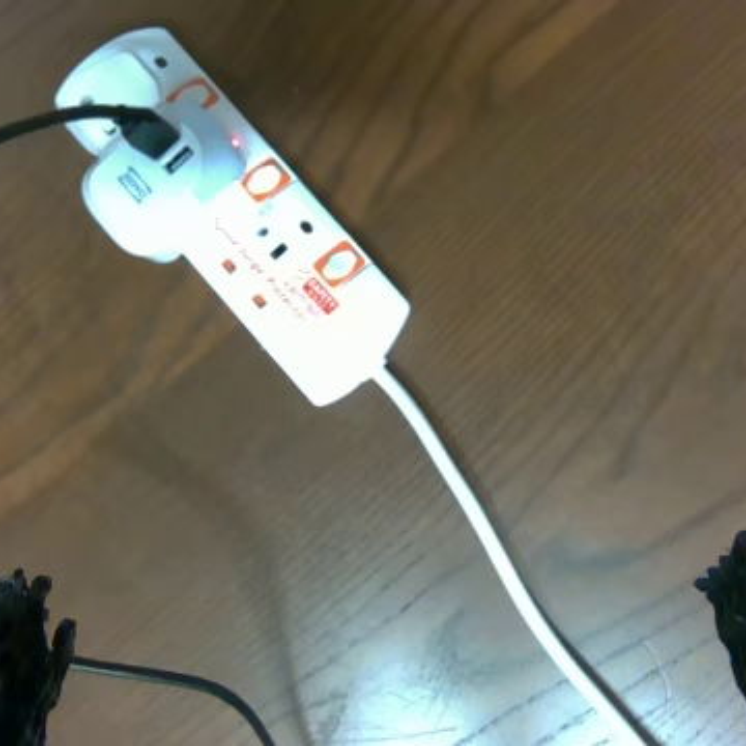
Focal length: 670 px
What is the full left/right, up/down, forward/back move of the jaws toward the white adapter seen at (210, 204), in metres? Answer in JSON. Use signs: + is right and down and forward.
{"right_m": -0.067, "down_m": -0.014, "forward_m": 0.230}
